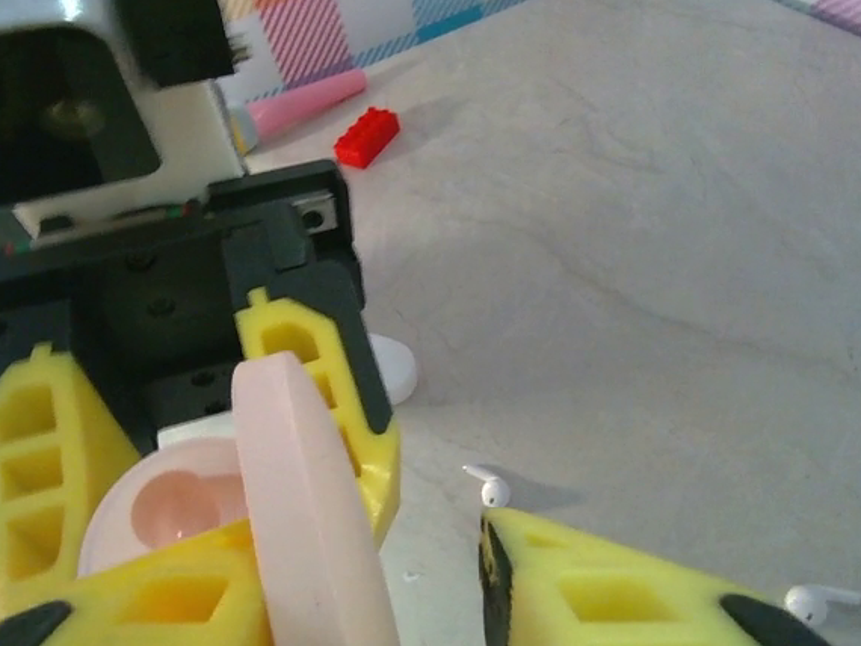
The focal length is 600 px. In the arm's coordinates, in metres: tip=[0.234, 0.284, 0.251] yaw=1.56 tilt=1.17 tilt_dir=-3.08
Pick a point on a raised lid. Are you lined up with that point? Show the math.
Raised lid: at (308, 526)
Spot straight below the gripper: (393, 539)
Offset right in the picture ≈ -0.005 m
Offset up in the picture ≈ -0.008 m (measured in the arm's xy plane; from this camera angle, the point appears above the landing spot)
Picture right, in the arm's axes = (cos(yaw), sin(yaw)) = (cos(1.56), sin(1.56)) = (0.011, 1.000)
Picture up, in the arm's axes = (-sin(yaw), cos(yaw)) = (-1.000, 0.011)
Move = offset right × picture right + offset up × picture up = -0.005 × (0.011, 1.000) + (-0.008) × (-1.000, 0.011) = (0.008, -0.005) m
Goal = tip + move = (0.234, 0.284) + (0.008, -0.005) = (0.242, 0.279) m
Distance to move = √(0.008² + (-0.005)²) = 0.009 m
Lined up (within 0.02 m)? 0.009 < 0.02, so yes
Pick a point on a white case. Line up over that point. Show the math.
White case: at (395, 367)
Spot straight below the gripper: (393, 539)
Offset right in the picture ≈ -0.033 m
Offset up in the picture ≈ 0.183 m
Picture right, in the arm's axes = (cos(yaw), sin(yaw)) = (cos(1.56), sin(1.56)) = (0.011, 1.000)
Picture up, in the arm's axes = (-sin(yaw), cos(yaw)) = (-1.000, 0.011)
Move = offset right × picture right + offset up × picture up = -0.033 × (0.011, 1.000) + 0.183 × (-1.000, 0.011) = (-0.183, -0.031) m
Goal = tip + move = (0.234, 0.284) + (-0.183, -0.031) = (0.051, 0.253) m
Distance to move = √((-0.183)² + (-0.031)²) = 0.186 m
Lined up before the move (within 0.02 m)? 0.186 ≥ 0.02, so no
